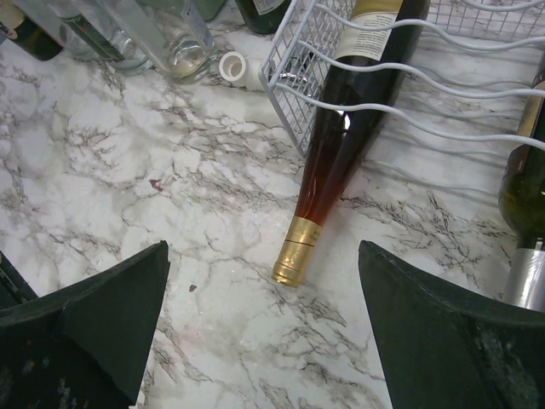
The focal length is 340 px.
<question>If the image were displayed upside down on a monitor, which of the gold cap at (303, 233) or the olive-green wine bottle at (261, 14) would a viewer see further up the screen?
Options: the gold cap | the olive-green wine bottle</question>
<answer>the gold cap</answer>
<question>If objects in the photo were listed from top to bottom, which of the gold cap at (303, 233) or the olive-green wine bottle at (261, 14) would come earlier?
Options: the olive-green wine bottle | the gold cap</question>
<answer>the olive-green wine bottle</answer>
